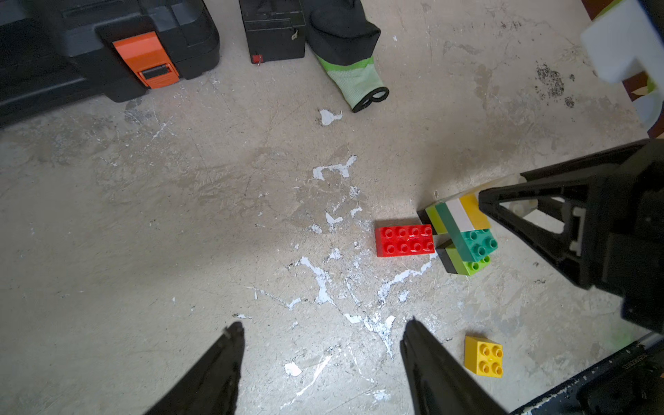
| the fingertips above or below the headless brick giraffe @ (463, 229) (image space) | below |
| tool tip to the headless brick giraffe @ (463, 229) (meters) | 0.18 |
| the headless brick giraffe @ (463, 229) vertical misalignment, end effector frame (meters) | 0.03 down |
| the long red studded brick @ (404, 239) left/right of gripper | right |
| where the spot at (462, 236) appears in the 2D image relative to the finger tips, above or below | above |
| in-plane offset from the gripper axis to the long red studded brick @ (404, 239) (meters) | 0.09 right, 0.07 down |
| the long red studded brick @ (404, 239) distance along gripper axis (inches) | 6 |
